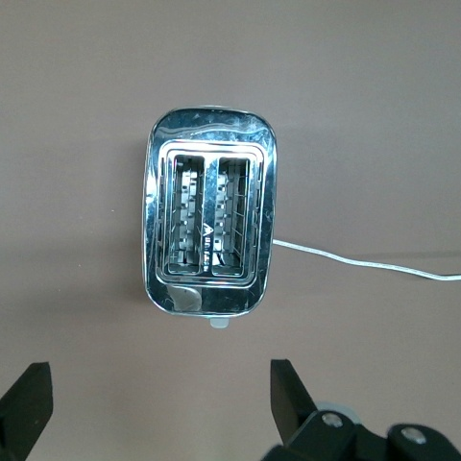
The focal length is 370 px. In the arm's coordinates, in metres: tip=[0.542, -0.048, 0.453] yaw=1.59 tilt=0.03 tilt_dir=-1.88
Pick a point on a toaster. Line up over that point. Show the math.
Toaster: at (209, 226)
Where the gripper would land: (181, 251)
Gap right in the image ≈ 0.035 m
Gap up in the image ≈ 0.036 m
Image right, in the arm's axes = (cos(yaw), sin(yaw)) = (cos(1.59), sin(1.59)) = (-0.019, 1.000)
Image up, in the arm's axes = (-sin(yaw), cos(yaw)) = (-1.000, -0.019)
Move = gap right × image right + gap up × image up = 0.035 × (-0.019, 1.000) + 0.036 × (-1.000, -0.019) = (-0.037, 0.034) m
New position = tip + move = (0.542, -0.048) + (-0.037, 0.034) = (0.505, -0.014) m
Distance to move = √((-0.037)² + 0.034²) = 0.050 m
Already lined up (within 0.02 m)? 0.050 ≥ 0.02, so no
